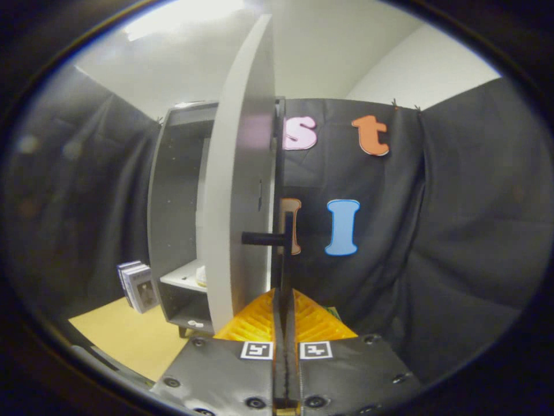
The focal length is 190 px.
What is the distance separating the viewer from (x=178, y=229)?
0.62m

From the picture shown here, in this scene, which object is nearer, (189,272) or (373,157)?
(189,272)

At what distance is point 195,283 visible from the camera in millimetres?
486

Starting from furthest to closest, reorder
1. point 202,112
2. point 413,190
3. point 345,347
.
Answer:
point 413,190 > point 202,112 > point 345,347

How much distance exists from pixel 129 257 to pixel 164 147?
85.1 cm

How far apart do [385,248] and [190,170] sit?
987 millimetres

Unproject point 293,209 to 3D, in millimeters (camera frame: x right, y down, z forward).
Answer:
(80, 8, 920)

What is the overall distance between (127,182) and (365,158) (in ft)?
4.41

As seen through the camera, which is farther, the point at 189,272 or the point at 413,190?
the point at 413,190

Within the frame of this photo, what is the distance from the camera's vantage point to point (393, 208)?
31.78 inches

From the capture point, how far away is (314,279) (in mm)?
908

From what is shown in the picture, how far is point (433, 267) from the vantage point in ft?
2.04

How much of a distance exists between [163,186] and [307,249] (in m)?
0.72

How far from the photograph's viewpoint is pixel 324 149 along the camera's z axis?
35.23 inches

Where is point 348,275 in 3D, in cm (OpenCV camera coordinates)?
(36.9, 39.7, 86.9)

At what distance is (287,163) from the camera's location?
934 mm

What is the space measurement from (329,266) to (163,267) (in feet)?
2.48

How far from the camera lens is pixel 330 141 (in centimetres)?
88.8

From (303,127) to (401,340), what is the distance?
144.0cm

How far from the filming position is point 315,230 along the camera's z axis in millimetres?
904

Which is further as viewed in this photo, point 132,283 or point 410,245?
point 410,245

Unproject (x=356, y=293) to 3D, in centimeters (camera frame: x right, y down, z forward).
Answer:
(42.4, 52.4, 85.8)

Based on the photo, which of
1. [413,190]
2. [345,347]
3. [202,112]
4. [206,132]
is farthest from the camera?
[413,190]
